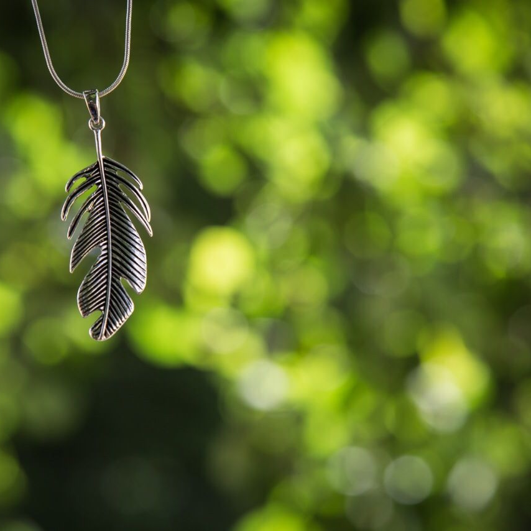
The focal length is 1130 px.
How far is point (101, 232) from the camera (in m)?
0.209
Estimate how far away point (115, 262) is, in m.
0.206
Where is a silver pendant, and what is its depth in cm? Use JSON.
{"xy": [107, 233], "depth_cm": 20.8}
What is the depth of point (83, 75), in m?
0.309
